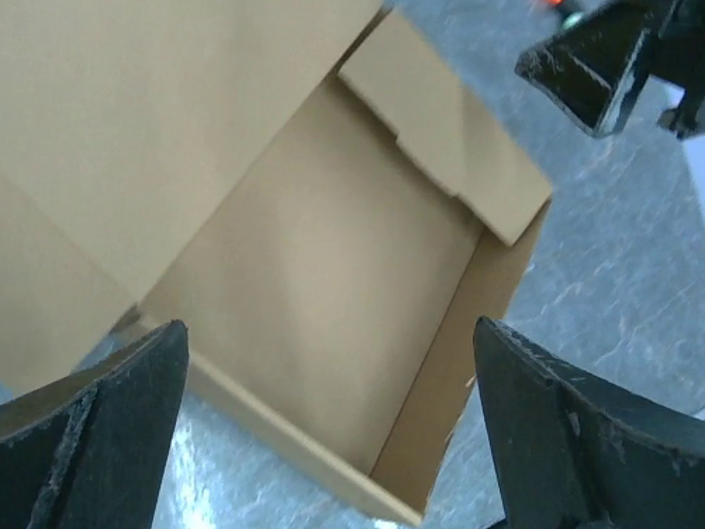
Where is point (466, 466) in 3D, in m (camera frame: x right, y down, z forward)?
(0.081, 0.145, 0.396)

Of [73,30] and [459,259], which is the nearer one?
[73,30]

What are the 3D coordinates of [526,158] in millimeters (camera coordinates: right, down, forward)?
(126, -77, 403)

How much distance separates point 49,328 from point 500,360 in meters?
0.162

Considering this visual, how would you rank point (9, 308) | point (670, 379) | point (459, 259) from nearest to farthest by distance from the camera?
1. point (9, 308)
2. point (459, 259)
3. point (670, 379)

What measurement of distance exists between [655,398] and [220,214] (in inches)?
18.55

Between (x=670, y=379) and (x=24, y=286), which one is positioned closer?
(x=24, y=286)

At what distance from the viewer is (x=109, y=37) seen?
0.220 meters

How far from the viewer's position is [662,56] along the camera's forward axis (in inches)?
10.28

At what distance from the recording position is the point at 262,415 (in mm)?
252

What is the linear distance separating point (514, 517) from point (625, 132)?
617 millimetres

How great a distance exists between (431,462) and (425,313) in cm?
11.6

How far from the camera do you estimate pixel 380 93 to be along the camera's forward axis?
36.1 centimetres

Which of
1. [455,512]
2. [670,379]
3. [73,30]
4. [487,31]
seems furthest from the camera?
[670,379]

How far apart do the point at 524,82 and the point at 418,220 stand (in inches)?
8.73

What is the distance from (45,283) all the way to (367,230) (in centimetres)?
22.7

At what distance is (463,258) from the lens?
0.434 metres

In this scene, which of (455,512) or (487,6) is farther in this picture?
(487,6)

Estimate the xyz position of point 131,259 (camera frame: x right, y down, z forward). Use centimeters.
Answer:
(-9.1, -0.2, 22.4)

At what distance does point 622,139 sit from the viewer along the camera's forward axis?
62.3 cm

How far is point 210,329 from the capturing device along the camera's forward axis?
1.007 ft

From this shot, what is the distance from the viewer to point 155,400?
0.402ft

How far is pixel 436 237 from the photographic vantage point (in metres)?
0.421
